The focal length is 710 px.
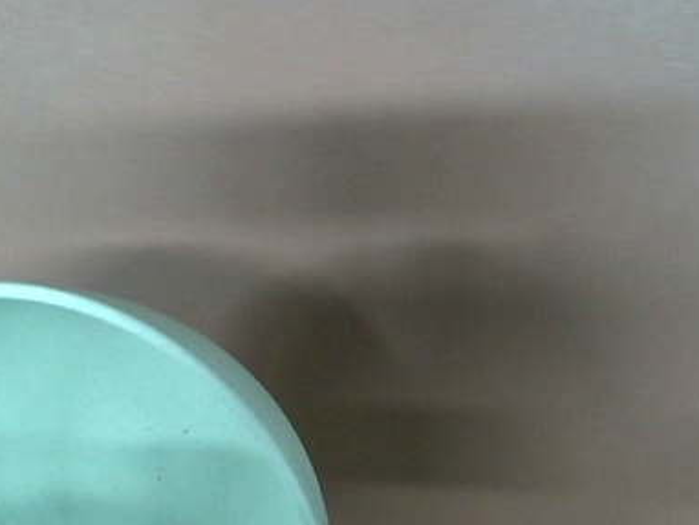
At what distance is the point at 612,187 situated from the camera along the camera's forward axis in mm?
187

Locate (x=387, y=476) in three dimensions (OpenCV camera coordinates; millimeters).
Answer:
(12, 71, 231)

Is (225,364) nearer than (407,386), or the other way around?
(225,364)

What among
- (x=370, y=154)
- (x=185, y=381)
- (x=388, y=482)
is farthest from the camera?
(x=388, y=482)

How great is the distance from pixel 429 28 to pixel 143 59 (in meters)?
0.087

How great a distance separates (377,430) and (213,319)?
6.5 centimetres

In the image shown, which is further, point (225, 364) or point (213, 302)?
point (213, 302)

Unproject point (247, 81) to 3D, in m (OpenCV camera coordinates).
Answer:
(-0.029, -0.052, 0.210)

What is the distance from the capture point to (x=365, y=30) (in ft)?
0.644

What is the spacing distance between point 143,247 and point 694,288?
0.168 metres

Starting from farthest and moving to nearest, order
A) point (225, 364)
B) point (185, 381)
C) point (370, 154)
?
point (370, 154), point (185, 381), point (225, 364)

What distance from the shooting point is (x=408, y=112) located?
7.81 inches

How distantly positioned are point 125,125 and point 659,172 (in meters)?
0.157

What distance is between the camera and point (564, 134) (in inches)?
7.39

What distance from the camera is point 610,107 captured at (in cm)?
18.3

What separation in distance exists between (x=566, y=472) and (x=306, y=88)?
0.455ft

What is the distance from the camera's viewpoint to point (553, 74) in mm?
185

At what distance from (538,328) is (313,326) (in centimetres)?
7.0

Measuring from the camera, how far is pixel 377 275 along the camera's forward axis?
0.214 meters

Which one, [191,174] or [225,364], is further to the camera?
[191,174]

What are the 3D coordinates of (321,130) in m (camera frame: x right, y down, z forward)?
(-0.008, -0.038, 0.207)

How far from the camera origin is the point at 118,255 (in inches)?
9.41

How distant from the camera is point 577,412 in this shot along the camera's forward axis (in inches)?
8.11
